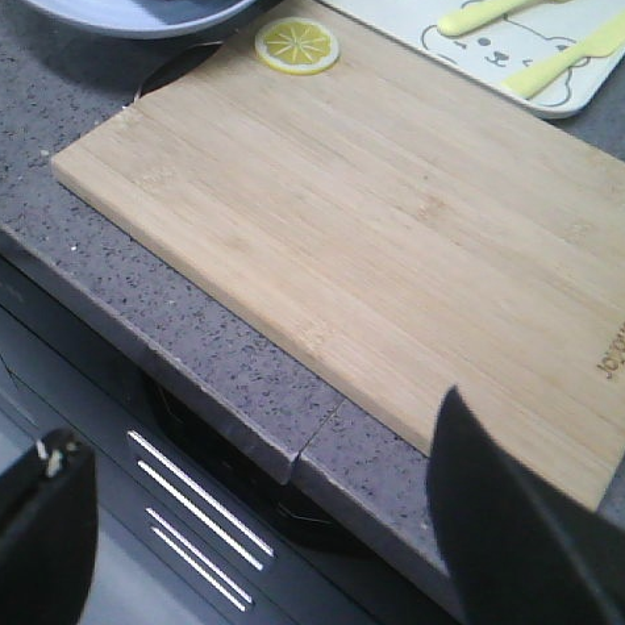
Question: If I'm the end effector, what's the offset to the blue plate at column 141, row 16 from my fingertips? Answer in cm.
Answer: Left by 7.5 centimetres; up by 9.2 centimetres; forward by 37.8 centimetres.

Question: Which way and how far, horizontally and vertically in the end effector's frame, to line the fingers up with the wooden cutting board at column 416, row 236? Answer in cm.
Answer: Right by 9.0 centimetres; down by 2.5 centimetres.

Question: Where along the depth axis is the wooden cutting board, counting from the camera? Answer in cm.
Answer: 36.0 centimetres.

